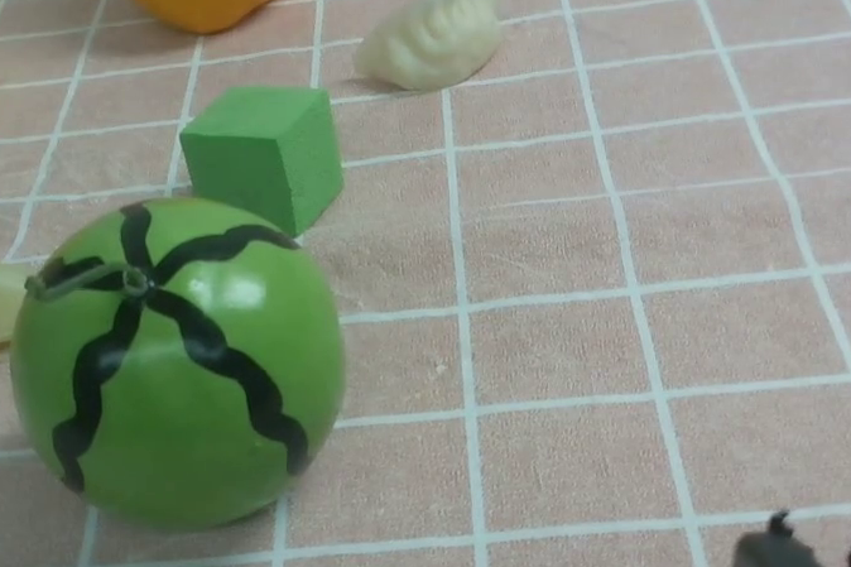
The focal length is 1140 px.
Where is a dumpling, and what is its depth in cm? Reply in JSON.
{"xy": [428, 46], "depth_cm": 40.2}
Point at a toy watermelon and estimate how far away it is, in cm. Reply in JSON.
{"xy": [176, 340], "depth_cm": 23.2}
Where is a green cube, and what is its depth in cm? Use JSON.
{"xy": [260, 140], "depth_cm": 33.5}
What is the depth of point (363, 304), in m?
0.333
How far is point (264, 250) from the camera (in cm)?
24.9
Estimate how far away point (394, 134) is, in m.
0.394
